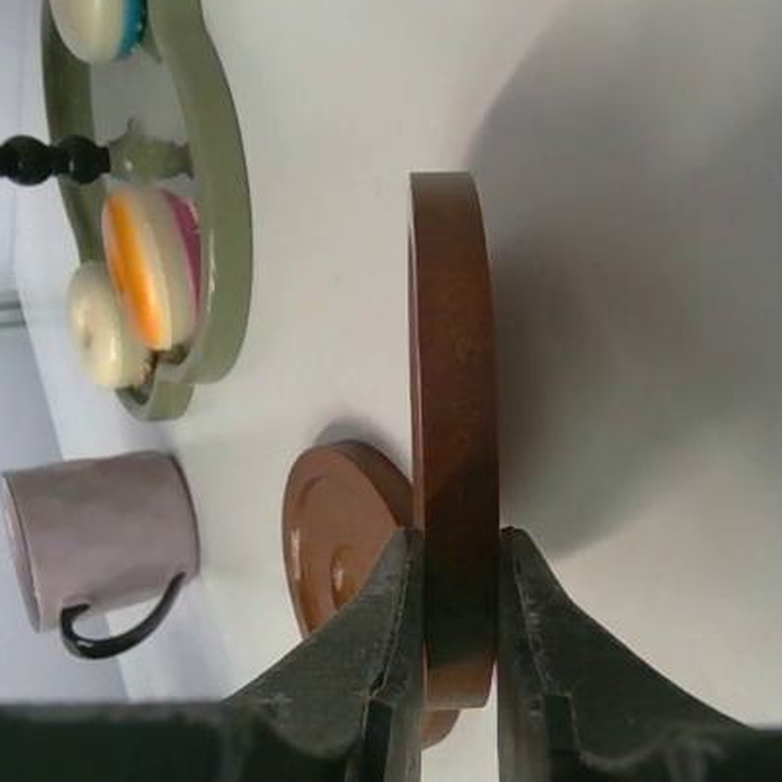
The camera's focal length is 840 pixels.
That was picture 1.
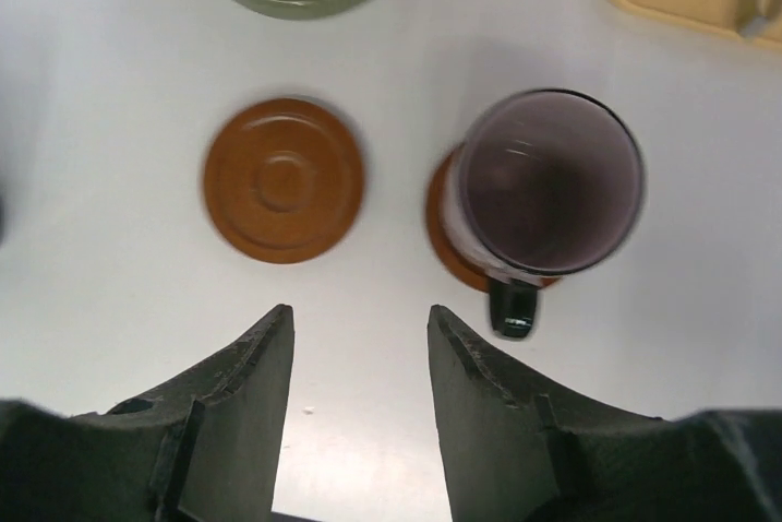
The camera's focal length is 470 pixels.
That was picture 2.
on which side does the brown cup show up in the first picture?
Left
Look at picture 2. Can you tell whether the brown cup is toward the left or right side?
Right
